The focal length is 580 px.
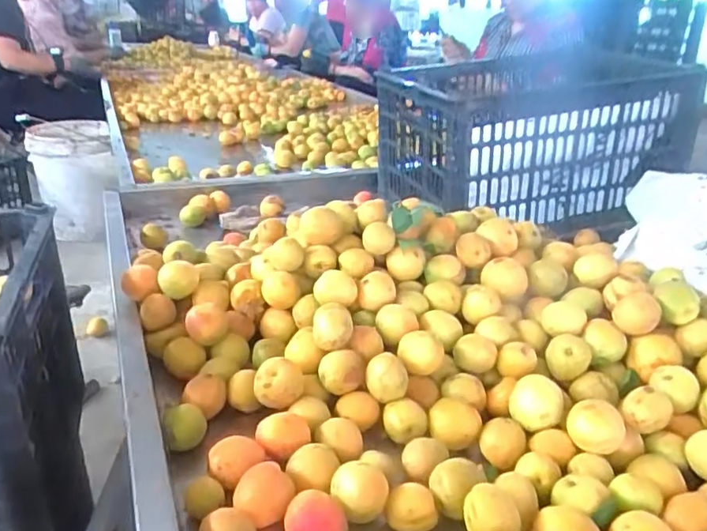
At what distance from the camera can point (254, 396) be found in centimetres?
58.6

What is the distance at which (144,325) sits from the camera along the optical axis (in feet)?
2.177

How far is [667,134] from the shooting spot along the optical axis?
3.414ft

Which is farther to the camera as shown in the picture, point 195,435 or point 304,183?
point 304,183

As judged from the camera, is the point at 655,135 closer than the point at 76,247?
Yes

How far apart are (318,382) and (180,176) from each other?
0.785 metres

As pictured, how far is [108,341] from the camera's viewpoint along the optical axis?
1439 mm

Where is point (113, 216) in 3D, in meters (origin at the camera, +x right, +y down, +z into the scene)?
(-0.427, -0.086, 1.014)

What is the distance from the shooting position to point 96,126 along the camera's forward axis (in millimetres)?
1990

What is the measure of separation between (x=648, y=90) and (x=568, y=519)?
80.5 cm

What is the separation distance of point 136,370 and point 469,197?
0.634m

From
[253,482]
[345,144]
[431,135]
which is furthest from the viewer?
[345,144]

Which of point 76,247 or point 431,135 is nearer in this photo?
point 431,135

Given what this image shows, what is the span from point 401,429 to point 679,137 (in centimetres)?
81.4

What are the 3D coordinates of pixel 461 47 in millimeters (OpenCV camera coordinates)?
(391, -787, 2125)

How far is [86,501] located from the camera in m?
0.795

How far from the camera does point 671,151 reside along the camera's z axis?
1055 millimetres

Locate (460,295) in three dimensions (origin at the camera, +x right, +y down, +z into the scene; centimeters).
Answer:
(12.5, 3.5, 68.7)

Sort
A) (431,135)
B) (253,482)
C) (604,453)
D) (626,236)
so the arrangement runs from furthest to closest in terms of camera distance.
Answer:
1. (431,135)
2. (626,236)
3. (604,453)
4. (253,482)

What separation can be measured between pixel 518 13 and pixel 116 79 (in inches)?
64.89

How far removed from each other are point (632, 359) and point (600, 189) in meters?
0.522

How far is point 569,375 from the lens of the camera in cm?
61.2

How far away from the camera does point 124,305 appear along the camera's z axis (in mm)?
671
